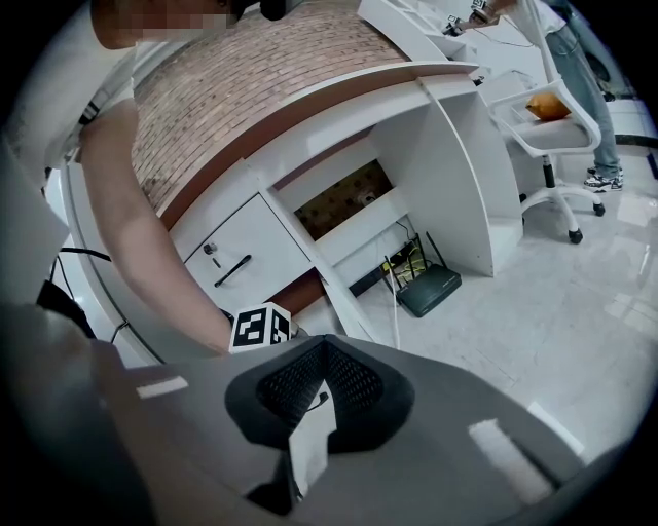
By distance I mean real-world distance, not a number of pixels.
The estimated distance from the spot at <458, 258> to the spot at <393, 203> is 38.8 cm.
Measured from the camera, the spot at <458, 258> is 56.8 cm away.
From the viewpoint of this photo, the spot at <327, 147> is 27.1 cm away.
